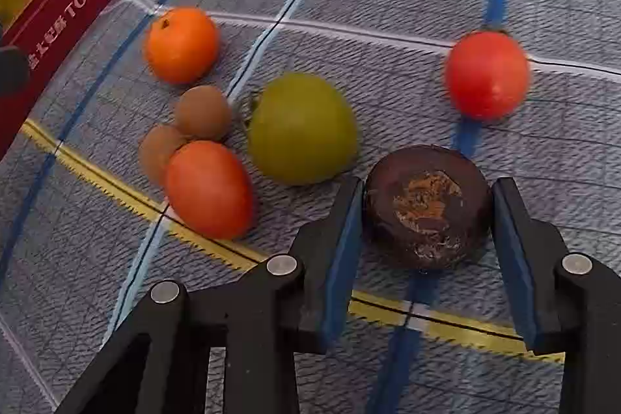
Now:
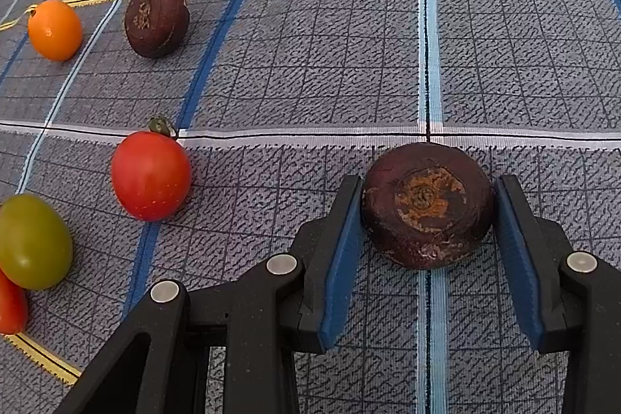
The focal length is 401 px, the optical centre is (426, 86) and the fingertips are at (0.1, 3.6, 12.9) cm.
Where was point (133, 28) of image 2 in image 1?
out of view
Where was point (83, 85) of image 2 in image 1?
out of view
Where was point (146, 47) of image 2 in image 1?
out of view
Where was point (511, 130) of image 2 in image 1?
out of view
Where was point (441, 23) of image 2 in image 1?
out of view
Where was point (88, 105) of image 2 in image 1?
[348, 8]
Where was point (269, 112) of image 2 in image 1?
[580, 48]
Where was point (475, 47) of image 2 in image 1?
out of view
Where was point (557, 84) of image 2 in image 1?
out of view
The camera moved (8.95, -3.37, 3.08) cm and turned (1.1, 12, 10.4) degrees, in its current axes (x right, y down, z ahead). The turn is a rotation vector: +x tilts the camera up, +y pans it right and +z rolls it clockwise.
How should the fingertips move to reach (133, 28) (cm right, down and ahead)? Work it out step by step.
Same point in image 1: out of view, so can't triangulate
Depth by eye ≈ 15.8 cm
Right of the camera ≈ -14.5 cm
Down from the camera ≈ -2.9 cm
From the fingertips = (right, down, depth) - fingertips = (-14.5, -2.9, 15.8) - (0.1, 3.6, 12.9) = (-14.6, -6.5, 2.9) cm
Is that point where the fingertips would close? no
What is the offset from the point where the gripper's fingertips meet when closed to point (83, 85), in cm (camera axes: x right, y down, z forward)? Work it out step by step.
Same point in image 1: out of view, so can't triangulate
Depth by eye ≈ 16.0 cm
Right of the camera ≈ -18.9 cm
Down from the camera ≈ 0.0 cm
From the fingertips = (right, down, depth) - fingertips = (-18.9, 0.0, 16.0) - (0.1, 3.6, 12.9) = (-19.0, -3.6, 3.1) cm
Is that point where the fingertips would close? no
